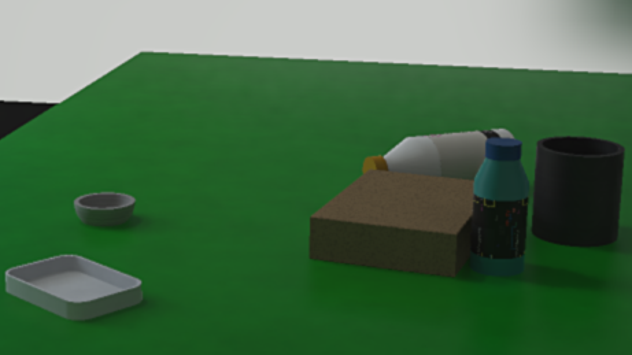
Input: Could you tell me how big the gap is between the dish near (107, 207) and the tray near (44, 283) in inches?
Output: 4.6 inches.
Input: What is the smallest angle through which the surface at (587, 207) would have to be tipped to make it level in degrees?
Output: 90°.
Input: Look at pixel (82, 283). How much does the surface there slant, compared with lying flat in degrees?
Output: 0°.
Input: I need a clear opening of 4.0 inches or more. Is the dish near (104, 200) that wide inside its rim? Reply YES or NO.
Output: NO.
